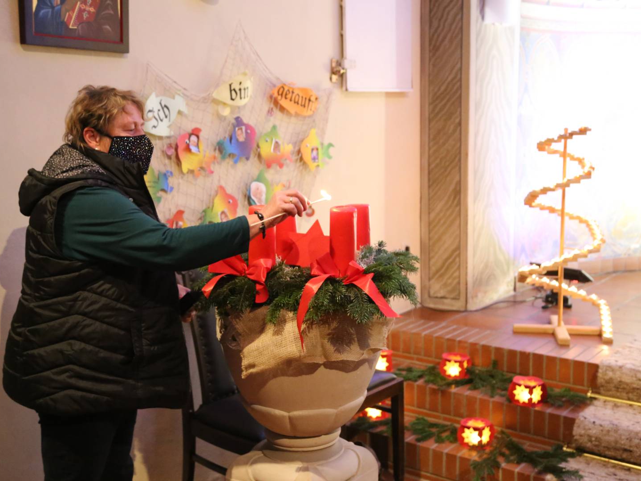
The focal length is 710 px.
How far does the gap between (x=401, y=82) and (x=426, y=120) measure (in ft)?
1.05

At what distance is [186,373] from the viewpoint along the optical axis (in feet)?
6.00

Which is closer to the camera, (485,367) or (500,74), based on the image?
(485,367)

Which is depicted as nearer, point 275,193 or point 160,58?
point 275,193

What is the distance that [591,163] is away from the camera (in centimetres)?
354

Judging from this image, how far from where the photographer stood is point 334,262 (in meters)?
1.75

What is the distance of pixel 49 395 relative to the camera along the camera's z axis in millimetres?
1662

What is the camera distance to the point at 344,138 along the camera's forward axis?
3.63 metres

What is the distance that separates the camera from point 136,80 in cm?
253

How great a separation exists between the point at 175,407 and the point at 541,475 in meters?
1.65

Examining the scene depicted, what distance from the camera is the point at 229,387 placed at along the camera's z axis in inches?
101

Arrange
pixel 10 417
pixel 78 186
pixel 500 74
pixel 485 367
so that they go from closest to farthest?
pixel 78 186 < pixel 10 417 < pixel 485 367 < pixel 500 74

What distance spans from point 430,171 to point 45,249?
2903mm

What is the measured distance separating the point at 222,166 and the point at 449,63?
1783 millimetres

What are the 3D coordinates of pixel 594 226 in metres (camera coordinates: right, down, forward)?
(1.45, -0.07, 3.77)

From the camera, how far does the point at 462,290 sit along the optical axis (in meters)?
4.21

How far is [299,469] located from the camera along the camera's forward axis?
1.85 metres

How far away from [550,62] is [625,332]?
215 centimetres

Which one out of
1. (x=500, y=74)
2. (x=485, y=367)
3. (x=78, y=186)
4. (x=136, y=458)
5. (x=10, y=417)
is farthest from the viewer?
(x=500, y=74)

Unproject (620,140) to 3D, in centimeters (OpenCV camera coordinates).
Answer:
(222, -74, 529)

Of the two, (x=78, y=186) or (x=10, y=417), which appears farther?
(x=10, y=417)

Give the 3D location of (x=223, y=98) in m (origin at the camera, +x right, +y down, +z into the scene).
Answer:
(-0.39, -0.57, 2.85)

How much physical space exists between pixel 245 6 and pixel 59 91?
97 cm
